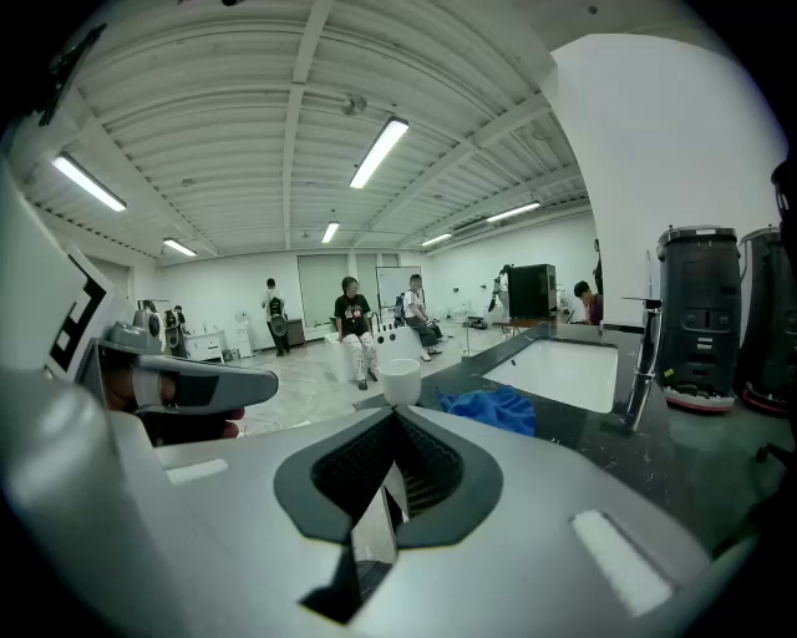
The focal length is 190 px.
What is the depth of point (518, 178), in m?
2.37
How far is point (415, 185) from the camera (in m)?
2.70
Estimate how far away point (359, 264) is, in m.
5.72
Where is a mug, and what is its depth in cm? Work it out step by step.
Pixel: (399, 379)
Edge pixels: (380, 382), (420, 382)
Span in pixels = 420 − 380 = 40 px
True span ≈ 7.3 cm
Depth = focal length × true span ÷ span in pixels = 190 × 7.3 ÷ 40 = 34.7 cm
